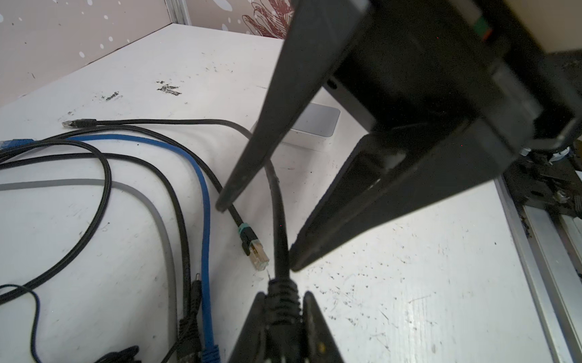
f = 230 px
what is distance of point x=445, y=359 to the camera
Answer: 16.9 centimetres
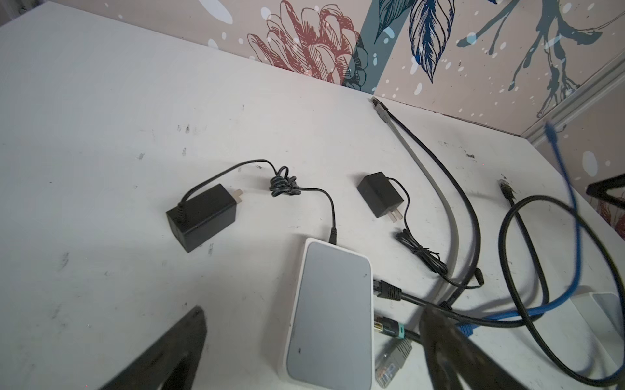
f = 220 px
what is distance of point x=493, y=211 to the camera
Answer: 38.1 centimetres
